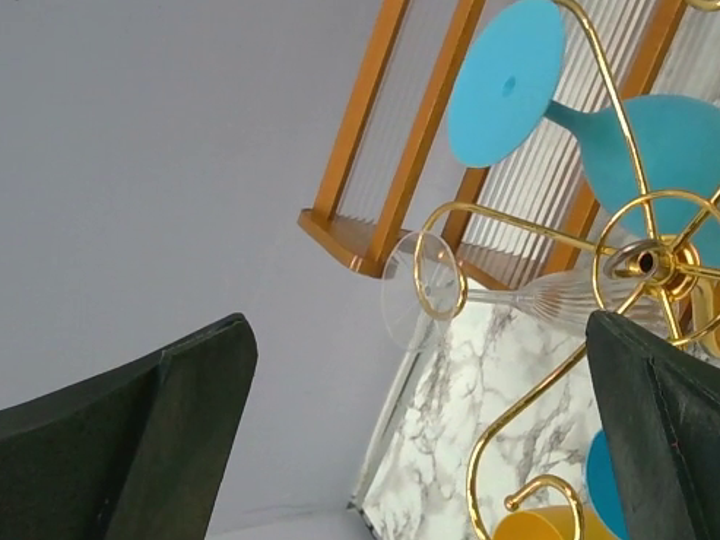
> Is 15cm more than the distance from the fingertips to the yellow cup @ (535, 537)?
no
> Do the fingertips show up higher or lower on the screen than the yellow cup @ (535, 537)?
higher
